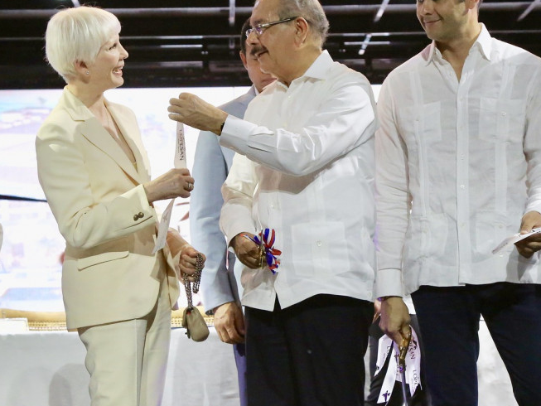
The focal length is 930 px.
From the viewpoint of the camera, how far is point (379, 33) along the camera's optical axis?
7.72 m

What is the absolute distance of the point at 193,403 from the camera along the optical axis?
3.69 metres

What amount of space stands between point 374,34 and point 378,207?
204 inches

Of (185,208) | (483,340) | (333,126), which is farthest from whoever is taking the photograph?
(185,208)

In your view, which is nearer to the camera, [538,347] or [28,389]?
[538,347]

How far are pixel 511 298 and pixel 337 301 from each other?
0.51 metres

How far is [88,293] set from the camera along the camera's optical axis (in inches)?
107

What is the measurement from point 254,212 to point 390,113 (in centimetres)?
51

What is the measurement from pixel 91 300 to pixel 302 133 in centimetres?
82

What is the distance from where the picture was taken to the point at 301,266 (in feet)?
7.84

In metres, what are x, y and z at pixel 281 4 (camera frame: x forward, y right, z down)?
(2.51, 0.03, -0.54)

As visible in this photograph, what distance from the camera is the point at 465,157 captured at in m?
2.57

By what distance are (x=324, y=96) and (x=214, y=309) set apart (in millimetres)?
913

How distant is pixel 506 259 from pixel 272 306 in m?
0.65

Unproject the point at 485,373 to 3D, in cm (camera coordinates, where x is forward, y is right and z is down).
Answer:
(361, 84, 67)

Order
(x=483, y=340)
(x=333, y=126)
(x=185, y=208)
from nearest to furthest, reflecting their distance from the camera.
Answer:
(x=333, y=126) → (x=483, y=340) → (x=185, y=208)

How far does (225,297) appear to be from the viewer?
10.0ft

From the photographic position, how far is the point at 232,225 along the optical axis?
8.32ft

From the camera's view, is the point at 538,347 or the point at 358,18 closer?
the point at 538,347

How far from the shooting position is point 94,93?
283 centimetres

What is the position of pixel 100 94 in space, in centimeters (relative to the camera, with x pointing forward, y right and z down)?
(289, -52, -33)

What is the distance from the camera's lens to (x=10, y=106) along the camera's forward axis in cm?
790

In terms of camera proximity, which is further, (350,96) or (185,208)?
(185,208)
